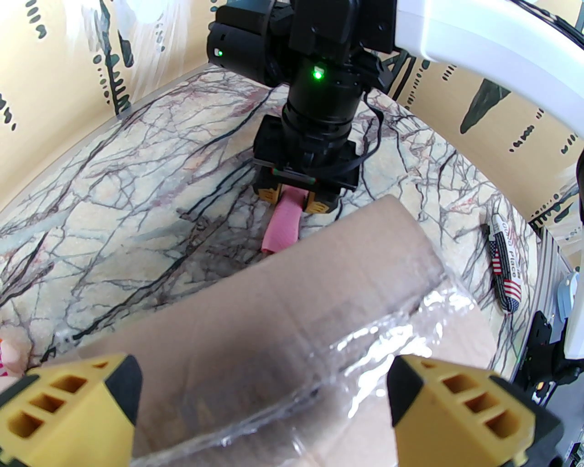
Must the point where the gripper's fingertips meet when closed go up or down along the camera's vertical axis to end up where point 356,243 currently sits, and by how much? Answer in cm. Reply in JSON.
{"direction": "up", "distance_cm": 3.5}

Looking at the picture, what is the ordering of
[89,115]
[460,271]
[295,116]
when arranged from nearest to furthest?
[295,116] < [460,271] < [89,115]

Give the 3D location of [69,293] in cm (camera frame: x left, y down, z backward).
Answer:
(21.7, 7.7, -27.8)

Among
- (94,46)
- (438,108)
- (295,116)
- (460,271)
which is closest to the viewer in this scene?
(295,116)

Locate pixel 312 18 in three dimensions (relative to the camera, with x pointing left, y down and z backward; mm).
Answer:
(-26, -112, -135)

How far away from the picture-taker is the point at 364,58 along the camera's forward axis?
169 mm

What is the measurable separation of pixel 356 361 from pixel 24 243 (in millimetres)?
390

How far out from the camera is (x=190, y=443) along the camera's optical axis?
0.333ft

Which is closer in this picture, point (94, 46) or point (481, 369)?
point (481, 369)

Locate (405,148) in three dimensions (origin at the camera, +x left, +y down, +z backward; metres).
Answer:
(-0.224, -0.120, -0.438)

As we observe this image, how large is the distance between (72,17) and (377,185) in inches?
18.15

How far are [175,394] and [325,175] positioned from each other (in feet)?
0.696

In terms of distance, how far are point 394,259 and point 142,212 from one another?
0.280 meters

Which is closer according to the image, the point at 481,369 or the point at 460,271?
the point at 481,369

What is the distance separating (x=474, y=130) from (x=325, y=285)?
0.534 metres

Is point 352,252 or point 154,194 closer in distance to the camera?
point 352,252

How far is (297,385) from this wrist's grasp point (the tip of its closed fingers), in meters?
0.042

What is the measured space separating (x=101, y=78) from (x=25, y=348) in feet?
1.211

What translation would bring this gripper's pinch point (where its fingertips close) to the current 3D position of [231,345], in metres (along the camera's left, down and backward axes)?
(0.010, 0.008, -0.036)

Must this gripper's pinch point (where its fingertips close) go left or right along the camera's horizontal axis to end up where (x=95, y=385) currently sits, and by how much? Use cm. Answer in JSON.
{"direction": "left", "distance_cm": 4.2}

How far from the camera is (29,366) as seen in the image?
0.228m

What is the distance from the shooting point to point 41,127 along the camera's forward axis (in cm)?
31.0

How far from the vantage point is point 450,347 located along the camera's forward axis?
0.438ft

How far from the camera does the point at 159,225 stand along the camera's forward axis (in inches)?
12.98

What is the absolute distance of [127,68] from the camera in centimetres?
37.2

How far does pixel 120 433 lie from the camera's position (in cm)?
6.9

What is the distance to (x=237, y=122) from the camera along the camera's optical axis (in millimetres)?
415
